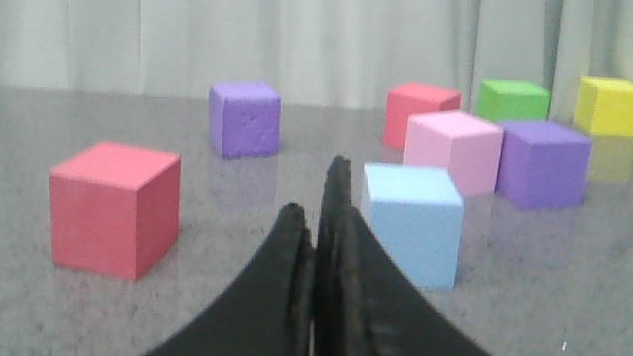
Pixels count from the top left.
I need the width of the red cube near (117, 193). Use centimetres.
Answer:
Edge to edge, the red cube near (117, 193) spans 8.0 centimetres.
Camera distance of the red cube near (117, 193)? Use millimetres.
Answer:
In this image, the depth of the red cube near (117, 193) is roughly 362 millimetres.
